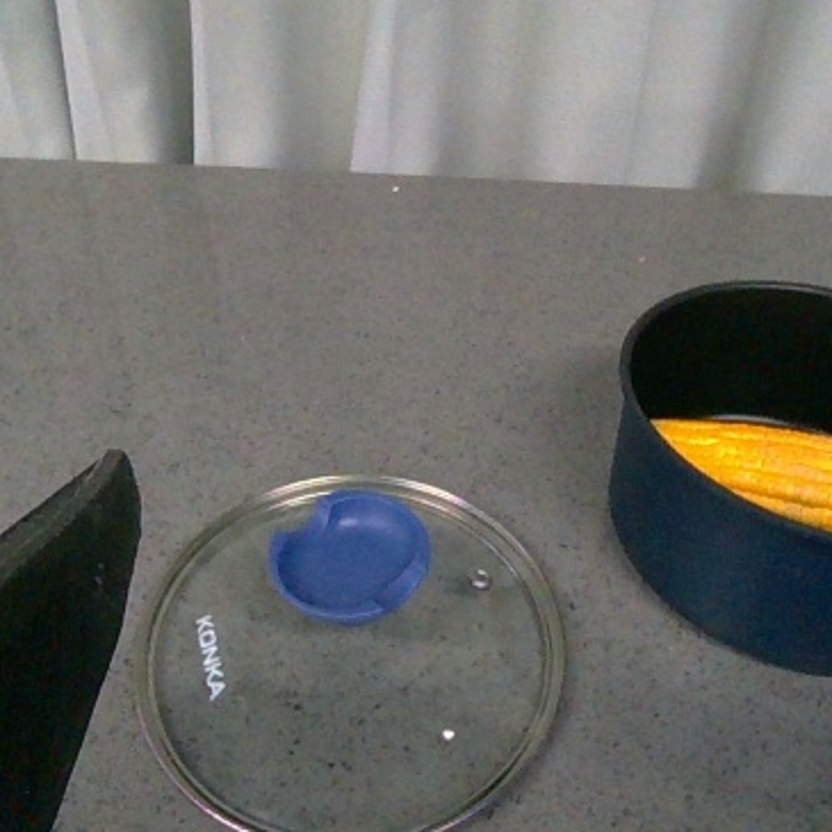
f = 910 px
EE-frame vertical error the lid at (374, 696) = down by 22.8 cm
the lid at (374, 696) left/right of gripper = left
measured depth of the lid at (374, 696) = 33.8 cm
camera depth of the corn = 36.9 cm
sideways move to the corn = right by 15.2 cm
